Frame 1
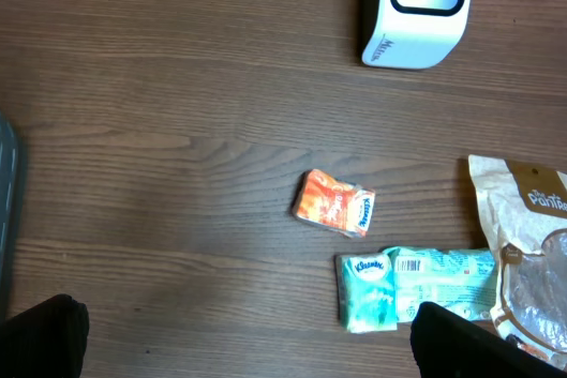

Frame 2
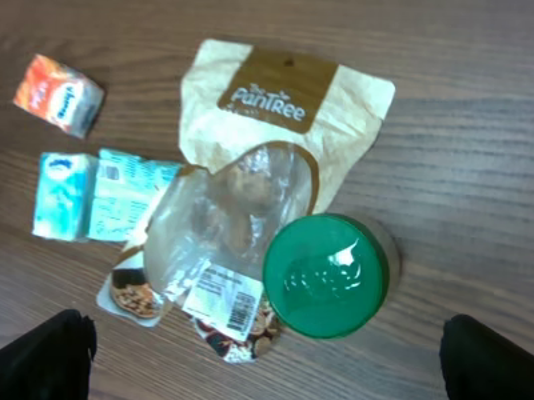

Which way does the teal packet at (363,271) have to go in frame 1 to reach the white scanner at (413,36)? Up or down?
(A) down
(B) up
(B) up
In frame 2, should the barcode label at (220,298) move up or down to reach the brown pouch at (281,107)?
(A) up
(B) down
(A) up
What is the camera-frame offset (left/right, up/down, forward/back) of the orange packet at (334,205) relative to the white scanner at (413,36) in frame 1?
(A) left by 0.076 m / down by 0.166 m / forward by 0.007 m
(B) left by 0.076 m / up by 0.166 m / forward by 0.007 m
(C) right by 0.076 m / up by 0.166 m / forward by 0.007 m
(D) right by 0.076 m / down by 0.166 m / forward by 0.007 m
(A) left by 0.076 m / down by 0.166 m / forward by 0.007 m
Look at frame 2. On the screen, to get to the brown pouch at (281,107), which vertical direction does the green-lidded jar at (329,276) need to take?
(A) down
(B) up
(B) up
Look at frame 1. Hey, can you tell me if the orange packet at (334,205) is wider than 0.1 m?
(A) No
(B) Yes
(A) No
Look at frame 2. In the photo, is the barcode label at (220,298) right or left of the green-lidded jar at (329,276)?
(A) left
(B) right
(A) left
